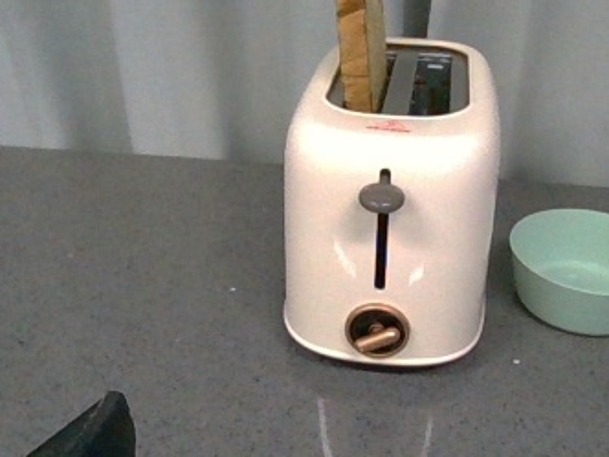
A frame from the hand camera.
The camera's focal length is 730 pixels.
The gap from the gripper tips to the toaster near (393,186) is around 0.29 m.
